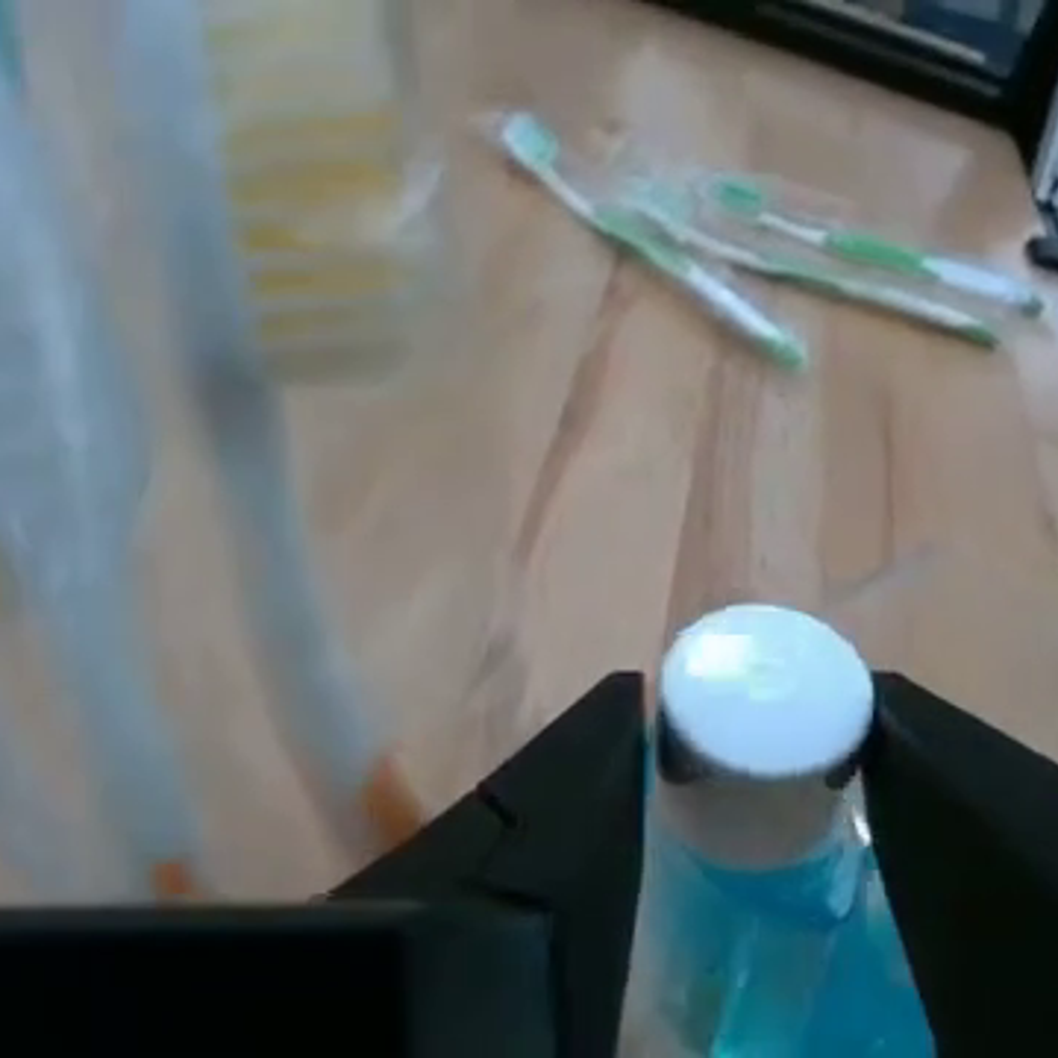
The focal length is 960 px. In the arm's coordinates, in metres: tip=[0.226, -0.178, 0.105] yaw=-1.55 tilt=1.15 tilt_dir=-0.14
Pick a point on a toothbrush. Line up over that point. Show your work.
Toothbrush: at (736, 192)
Spot straight below the gripper: (751, 704)
Offset right in the image ≈ 0.066 m
Offset up in the image ≈ 0.394 m
Image right, in the arm's axes = (cos(yaw), sin(yaw)) = (cos(-1.55), sin(-1.55)) = (0.021, -1.000)
Image up, in the arm's axes = (-sin(yaw), cos(yaw)) = (1.000, 0.021)
Move = offset right × image right + offset up × image up = 0.066 × (0.021, -1.000) + 0.394 × (1.000, 0.021) = (0.395, -0.058) m
Goal = tip + move = (0.226, -0.178) + (0.395, -0.058) = (0.621, -0.236) m
Length of the move = √(0.395² + (-0.058)²) = 0.399 m
Lined up to begin with (within 0.02 m)? 0.399 ≥ 0.02, so no
